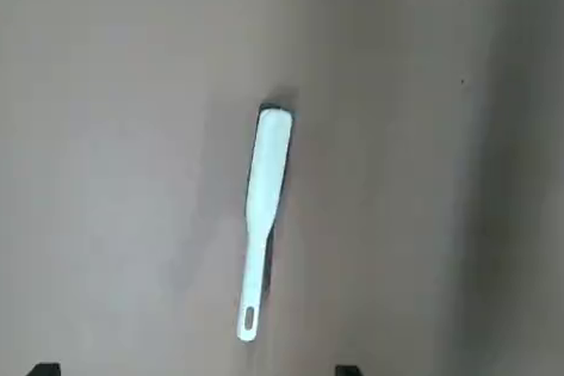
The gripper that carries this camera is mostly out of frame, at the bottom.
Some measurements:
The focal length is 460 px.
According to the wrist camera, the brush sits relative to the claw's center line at 0.7 cm up.
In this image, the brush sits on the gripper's right.
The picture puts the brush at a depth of 55.2 cm.
